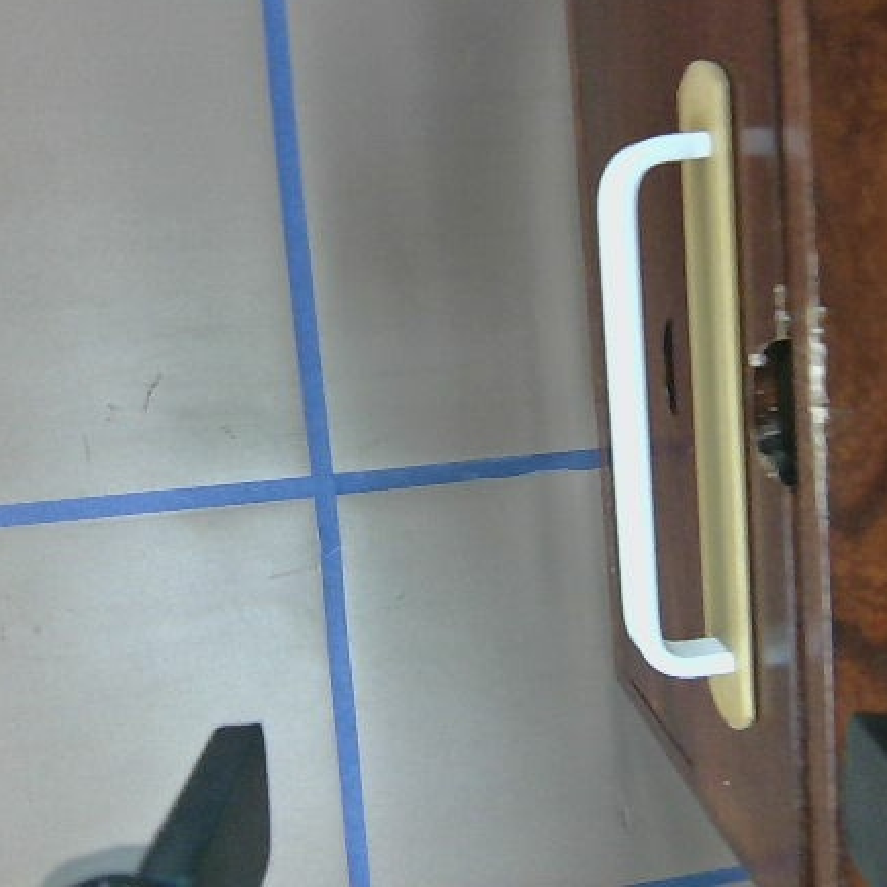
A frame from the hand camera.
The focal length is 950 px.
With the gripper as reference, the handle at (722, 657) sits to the right.
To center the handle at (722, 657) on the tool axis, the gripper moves 6.3 centimeters to the right and 3.8 centimeters down.
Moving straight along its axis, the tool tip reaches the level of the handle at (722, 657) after 13.2 centimeters.
